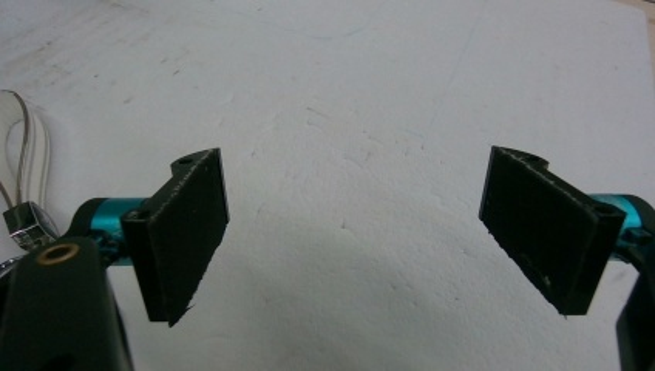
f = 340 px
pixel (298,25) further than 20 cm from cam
yes
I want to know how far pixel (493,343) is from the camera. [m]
0.122 m
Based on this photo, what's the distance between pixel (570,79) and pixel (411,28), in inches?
4.4 in
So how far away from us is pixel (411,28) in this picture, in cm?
24.3 cm
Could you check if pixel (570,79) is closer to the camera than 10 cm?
no
